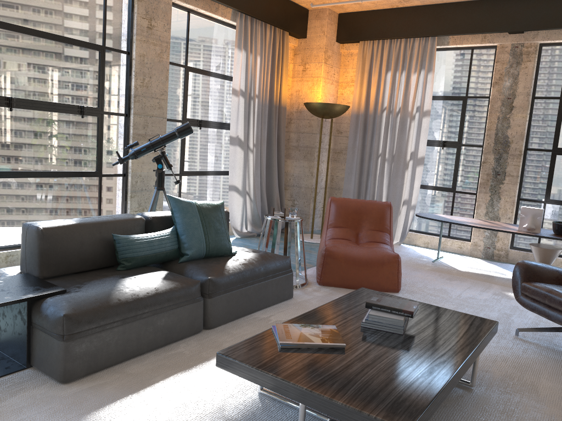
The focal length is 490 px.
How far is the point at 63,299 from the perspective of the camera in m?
2.52

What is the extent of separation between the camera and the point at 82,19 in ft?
14.8

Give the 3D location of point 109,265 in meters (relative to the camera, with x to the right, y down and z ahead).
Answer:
(-1.14, 0.37, 3.23)

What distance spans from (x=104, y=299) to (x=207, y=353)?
2.23ft

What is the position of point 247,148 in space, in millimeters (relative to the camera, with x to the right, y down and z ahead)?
(-443, -817, 6386)

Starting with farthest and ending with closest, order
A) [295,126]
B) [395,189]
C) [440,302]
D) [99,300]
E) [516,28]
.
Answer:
[295,126]
[395,189]
[516,28]
[440,302]
[99,300]

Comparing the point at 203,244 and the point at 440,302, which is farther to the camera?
the point at 440,302

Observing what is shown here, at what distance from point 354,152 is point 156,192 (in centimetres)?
344

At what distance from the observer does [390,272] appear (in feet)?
14.4

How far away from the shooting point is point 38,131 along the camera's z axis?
4324 millimetres

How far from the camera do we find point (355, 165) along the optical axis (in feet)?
23.3

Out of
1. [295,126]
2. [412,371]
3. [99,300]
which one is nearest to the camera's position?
[412,371]

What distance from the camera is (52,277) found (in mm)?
2947

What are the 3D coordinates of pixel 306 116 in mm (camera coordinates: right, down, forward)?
(374, -1379, 7131)

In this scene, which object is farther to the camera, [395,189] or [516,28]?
[395,189]

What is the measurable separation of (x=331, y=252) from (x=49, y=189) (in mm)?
2662

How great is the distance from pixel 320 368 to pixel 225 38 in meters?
4.96

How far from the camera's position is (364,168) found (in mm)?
6943

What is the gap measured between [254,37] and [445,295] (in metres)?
3.94

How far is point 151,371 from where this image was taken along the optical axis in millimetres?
2606

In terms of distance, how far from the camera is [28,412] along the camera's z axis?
2.15 meters

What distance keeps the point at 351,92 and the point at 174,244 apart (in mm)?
4670

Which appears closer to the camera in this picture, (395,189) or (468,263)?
(468,263)
